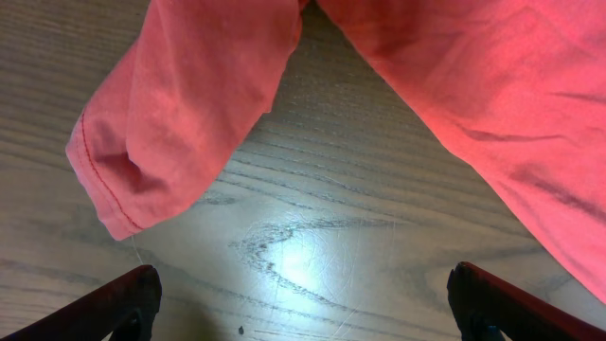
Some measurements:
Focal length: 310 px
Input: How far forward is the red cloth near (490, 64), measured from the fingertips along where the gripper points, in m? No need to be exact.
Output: Roughly 0.11 m
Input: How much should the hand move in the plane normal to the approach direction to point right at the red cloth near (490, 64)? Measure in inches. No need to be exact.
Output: 4 in right, then 2 in up
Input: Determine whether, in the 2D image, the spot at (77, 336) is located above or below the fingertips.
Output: Below
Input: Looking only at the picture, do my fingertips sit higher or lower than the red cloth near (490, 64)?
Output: Lower
